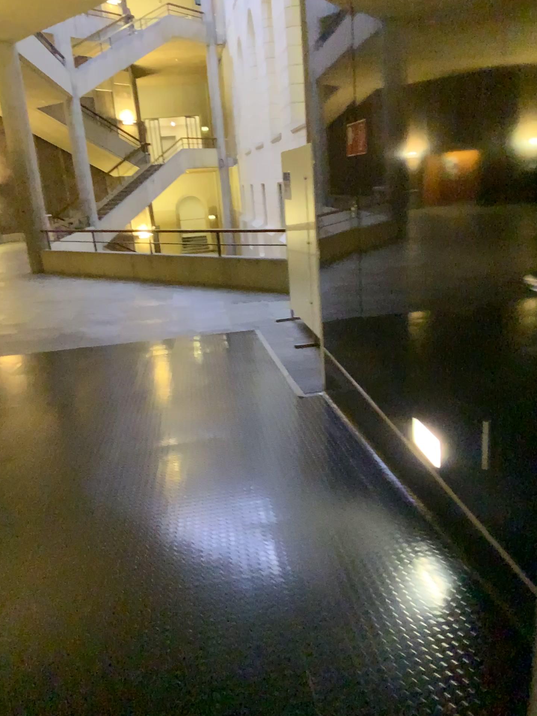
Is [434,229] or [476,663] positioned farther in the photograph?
[434,229]

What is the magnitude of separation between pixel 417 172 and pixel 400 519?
137 centimetres

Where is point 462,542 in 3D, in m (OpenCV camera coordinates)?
(0.69, 0.65, 2.12)

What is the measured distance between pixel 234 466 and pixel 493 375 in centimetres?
169

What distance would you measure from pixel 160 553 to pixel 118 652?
1.79ft

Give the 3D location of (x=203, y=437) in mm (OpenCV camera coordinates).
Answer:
(-389, 475, 3564)

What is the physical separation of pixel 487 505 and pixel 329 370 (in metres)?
2.21

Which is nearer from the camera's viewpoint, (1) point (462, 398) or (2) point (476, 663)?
(2) point (476, 663)

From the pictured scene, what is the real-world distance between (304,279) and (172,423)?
1517 mm

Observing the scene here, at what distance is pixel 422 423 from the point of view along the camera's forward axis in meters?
2.41

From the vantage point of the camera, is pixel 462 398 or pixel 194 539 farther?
pixel 194 539

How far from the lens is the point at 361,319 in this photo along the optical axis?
3.20 meters

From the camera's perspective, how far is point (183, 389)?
445cm

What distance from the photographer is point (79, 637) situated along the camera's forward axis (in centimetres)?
189

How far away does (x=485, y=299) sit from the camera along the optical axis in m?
1.75

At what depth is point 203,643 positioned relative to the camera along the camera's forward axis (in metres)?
1.82

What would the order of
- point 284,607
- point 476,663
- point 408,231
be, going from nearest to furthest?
point 476,663 < point 284,607 < point 408,231

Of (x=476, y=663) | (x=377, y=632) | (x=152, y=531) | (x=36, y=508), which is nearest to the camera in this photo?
(x=476, y=663)

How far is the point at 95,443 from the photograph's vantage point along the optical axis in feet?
11.5

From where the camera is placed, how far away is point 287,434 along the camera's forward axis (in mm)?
3527

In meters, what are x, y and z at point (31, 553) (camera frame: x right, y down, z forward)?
(-0.97, 0.80, 2.45)

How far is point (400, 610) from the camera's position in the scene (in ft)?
6.22

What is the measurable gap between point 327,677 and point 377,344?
1.70 meters
